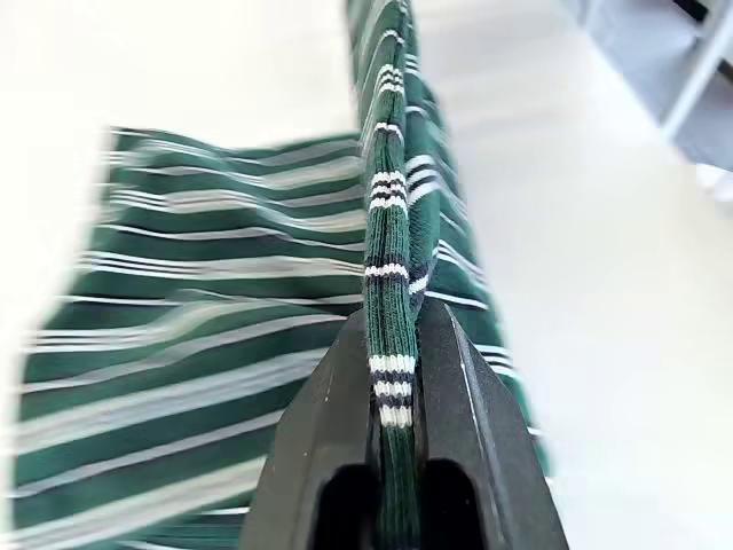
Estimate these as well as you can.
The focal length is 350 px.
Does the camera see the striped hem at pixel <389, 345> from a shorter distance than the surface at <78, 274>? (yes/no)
yes
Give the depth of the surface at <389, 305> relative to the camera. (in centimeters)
7
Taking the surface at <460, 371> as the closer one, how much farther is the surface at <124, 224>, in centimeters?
13
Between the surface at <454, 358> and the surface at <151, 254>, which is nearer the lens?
surface at <454, 358>
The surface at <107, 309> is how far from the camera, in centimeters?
17
